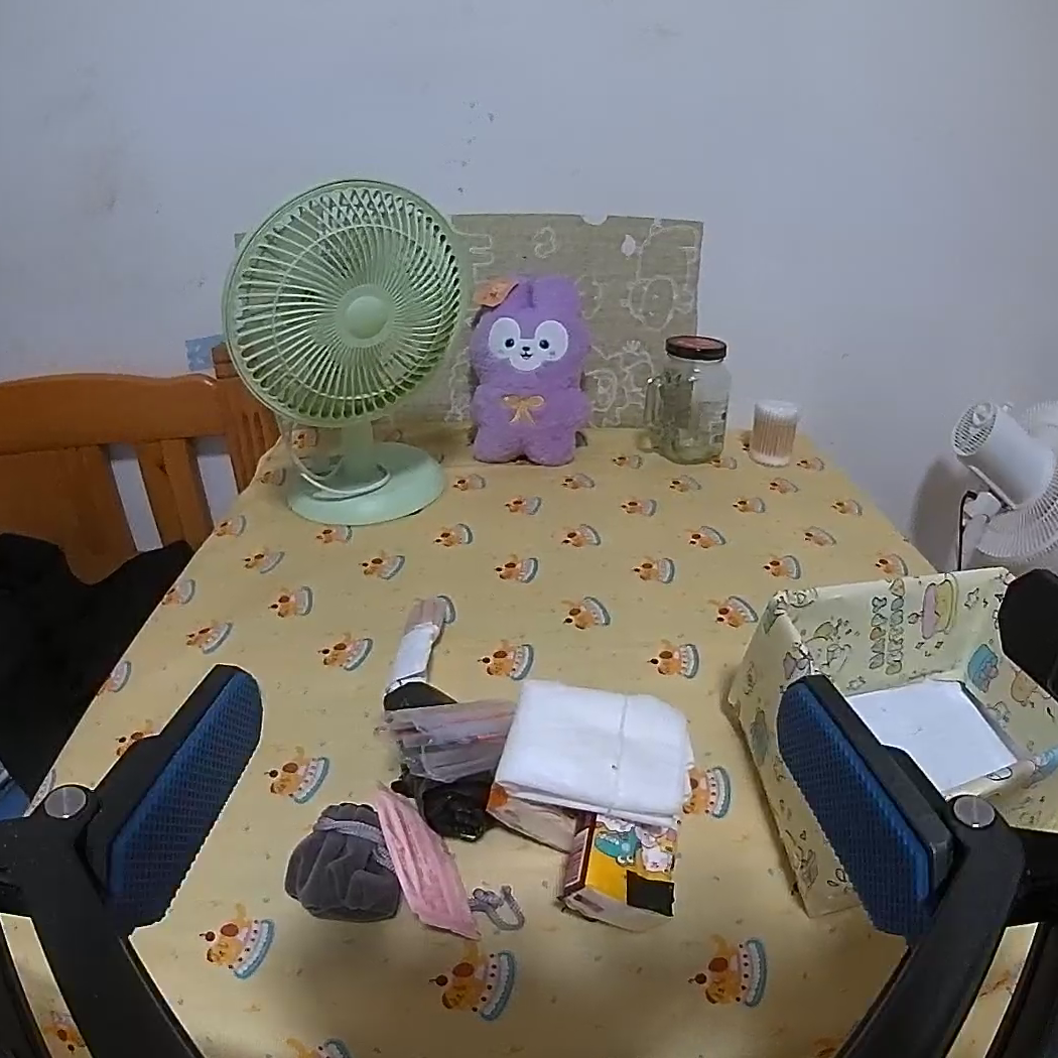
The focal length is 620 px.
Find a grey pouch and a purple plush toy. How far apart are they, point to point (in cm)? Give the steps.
Grey pouch: at (345, 868), depth ≈ 24.0 cm
Purple plush toy: at (528, 374), depth ≈ 68.3 cm
Offset across the image ≈ 31.7 cm
Depth offset = 68.3 − 24.0 = 44.3 cm
Straight-line distance = √(offset across the image² + depth offset²) = √(31.7² + 44.3²) = 54.5 cm
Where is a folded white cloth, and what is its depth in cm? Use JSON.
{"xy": [597, 747], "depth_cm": 27.4}
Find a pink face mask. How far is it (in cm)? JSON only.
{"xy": [425, 863], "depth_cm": 25.3}
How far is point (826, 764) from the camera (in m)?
0.087
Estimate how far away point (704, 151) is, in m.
0.663
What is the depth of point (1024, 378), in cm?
79.1
